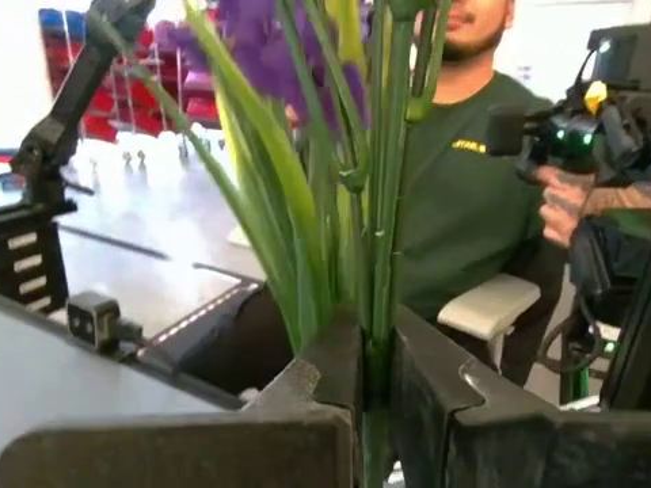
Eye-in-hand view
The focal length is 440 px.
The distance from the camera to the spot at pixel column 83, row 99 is 79 centimeters.
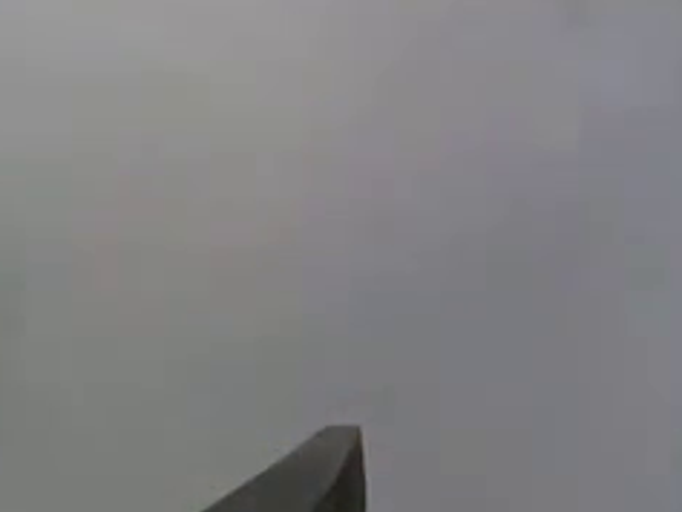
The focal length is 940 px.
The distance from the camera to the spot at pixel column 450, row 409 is 24 centimeters.
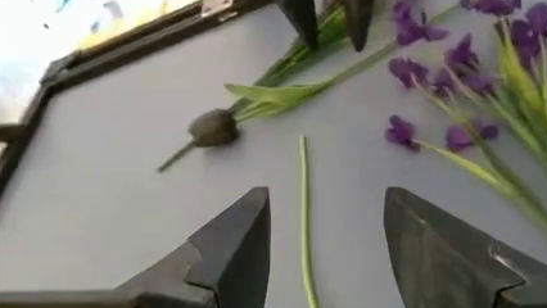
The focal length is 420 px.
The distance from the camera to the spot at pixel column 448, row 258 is 7 centimeters.
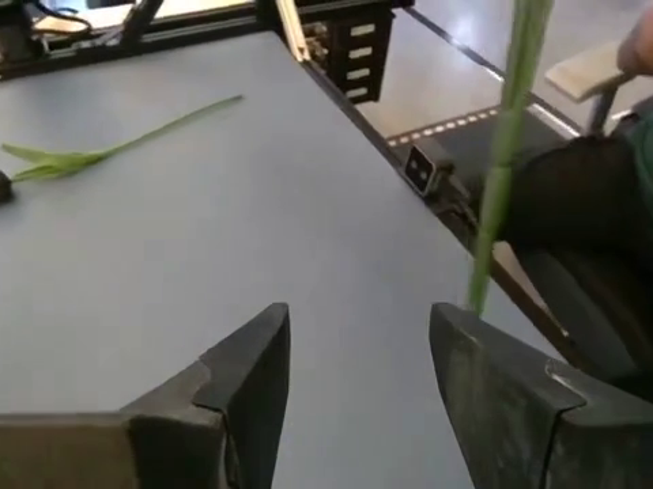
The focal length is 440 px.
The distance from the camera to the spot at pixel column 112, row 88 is 59 centimeters.
